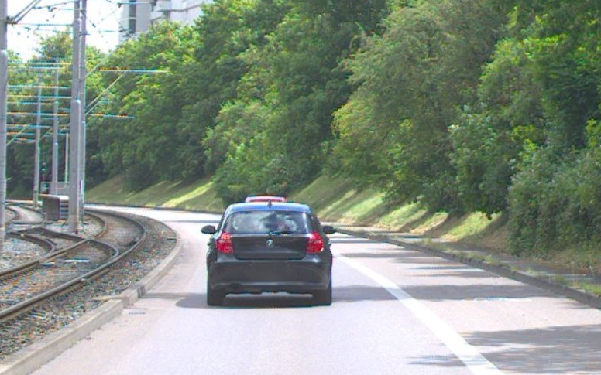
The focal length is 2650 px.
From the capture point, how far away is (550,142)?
64475 millimetres

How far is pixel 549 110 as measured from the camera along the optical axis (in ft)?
200

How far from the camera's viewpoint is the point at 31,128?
62.1 m

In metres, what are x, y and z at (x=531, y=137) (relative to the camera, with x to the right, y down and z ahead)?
(5.78, -1.25, 66.22)

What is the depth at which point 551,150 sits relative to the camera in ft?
211

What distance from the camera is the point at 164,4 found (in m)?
62.0

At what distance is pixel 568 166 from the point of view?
5652 centimetres

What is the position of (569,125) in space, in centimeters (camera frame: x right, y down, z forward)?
(686, -156, 6745)

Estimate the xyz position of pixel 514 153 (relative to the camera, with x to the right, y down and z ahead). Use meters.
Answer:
(5.67, -0.89, 70.16)

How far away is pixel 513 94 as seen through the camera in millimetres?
68665

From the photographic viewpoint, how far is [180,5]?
62104 mm

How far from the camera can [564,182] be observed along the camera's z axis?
5512 centimetres
